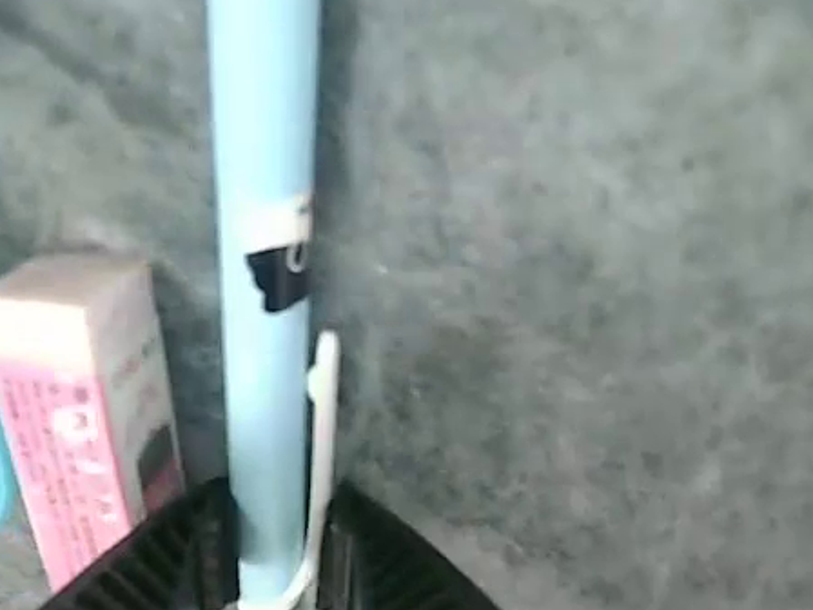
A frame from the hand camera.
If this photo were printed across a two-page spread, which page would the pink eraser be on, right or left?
left
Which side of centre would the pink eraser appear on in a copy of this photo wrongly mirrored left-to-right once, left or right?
right
